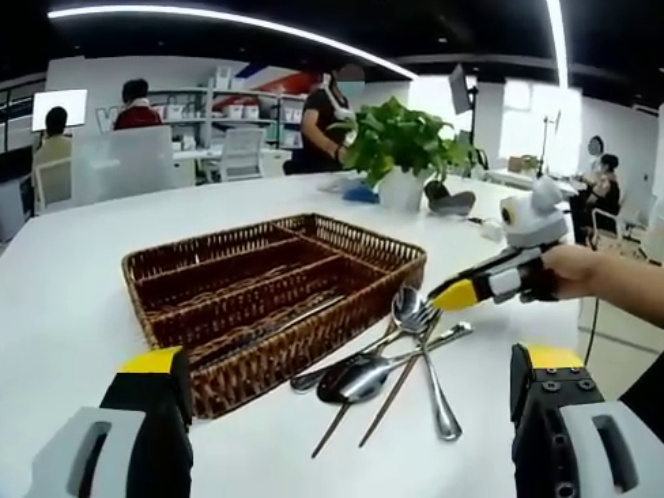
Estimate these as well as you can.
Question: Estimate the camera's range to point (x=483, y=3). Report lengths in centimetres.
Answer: 186.7 centimetres.

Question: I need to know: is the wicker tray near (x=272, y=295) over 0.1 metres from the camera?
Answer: Yes.

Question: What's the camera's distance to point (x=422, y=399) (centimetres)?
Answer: 21.7 centimetres.

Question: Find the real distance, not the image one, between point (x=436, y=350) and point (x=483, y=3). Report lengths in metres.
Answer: 3.452 metres.

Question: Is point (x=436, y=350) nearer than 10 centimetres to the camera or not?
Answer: No.

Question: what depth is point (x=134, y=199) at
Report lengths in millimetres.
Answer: 791 millimetres.

